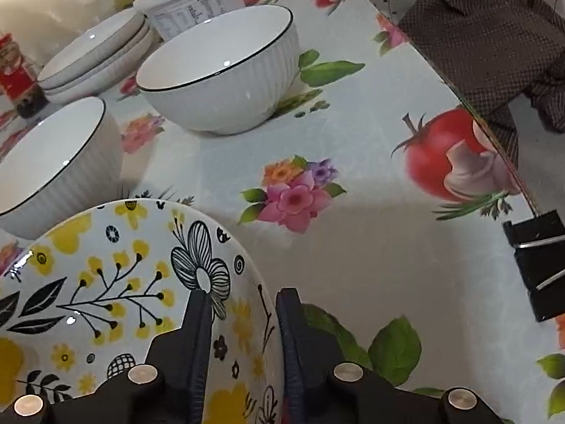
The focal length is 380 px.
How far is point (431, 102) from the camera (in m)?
0.206
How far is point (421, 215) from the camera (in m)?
0.167
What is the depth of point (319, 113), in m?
0.247
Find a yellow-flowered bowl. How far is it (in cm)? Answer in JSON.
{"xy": [78, 311], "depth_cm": 18.8}
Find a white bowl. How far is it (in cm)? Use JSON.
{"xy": [224, 74], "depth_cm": 20.0}
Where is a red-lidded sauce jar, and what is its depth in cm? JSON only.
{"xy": [7, 68], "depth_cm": 46.1}
